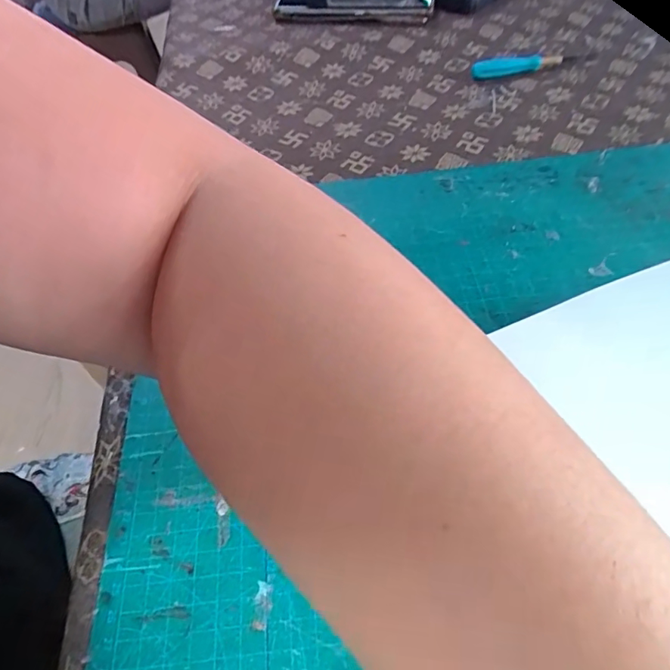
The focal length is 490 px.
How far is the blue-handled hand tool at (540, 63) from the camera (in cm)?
43.4
